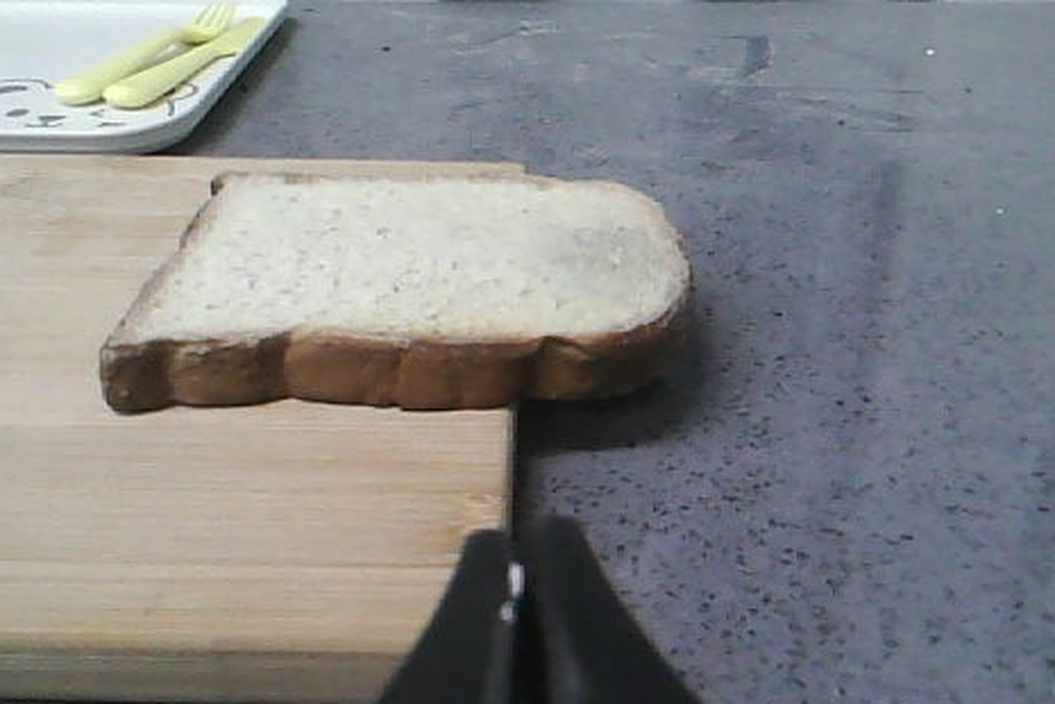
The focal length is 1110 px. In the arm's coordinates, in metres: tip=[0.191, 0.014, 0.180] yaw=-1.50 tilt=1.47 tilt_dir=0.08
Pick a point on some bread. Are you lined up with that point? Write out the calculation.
Bread: at (409, 289)
Going straight down, the gripper lands: below the image
Offset right in the image ≈ -0.031 m
Offset up in the image ≈ 0.161 m
Image right, in the arm's axes = (cos(yaw), sin(yaw)) = (cos(-1.50), sin(-1.50)) = (0.071, -0.997)
Image up, in the arm's axes = (-sin(yaw), cos(yaw)) = (0.997, 0.071)
Move = offset right * image right + offset up * image up = -0.031 * (0.071, -0.997) + 0.161 * (0.997, 0.071) = (0.158, 0.042) m
Goal = tip + move = (0.191, 0.014) + (0.158, 0.042) = (0.349, 0.056) m
Length of the move = sqrt(0.158^2 + 0.042^2) = 0.163 m
Lined up (within 0.02 m)? 0.163 >= 0.02, so no
